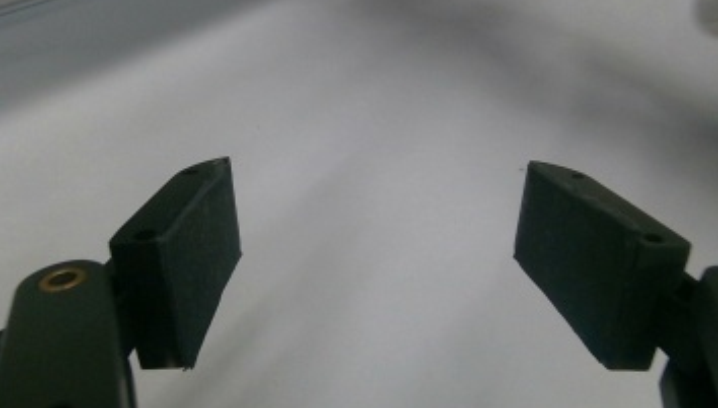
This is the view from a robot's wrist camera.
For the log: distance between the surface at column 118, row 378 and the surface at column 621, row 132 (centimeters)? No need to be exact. 28 centimeters
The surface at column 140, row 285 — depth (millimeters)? 72 millimeters
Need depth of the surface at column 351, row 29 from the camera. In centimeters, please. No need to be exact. 23 centimeters
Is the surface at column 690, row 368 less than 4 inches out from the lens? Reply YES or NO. YES
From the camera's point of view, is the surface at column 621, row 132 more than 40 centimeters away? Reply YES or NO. NO
